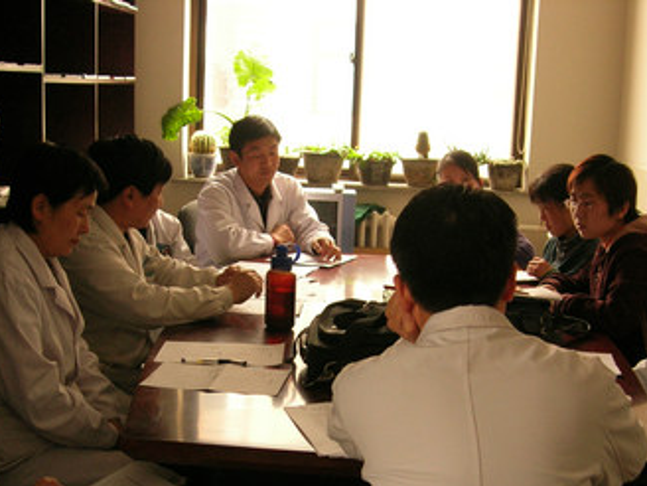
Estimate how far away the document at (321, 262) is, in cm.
394.5
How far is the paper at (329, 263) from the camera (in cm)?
394.5
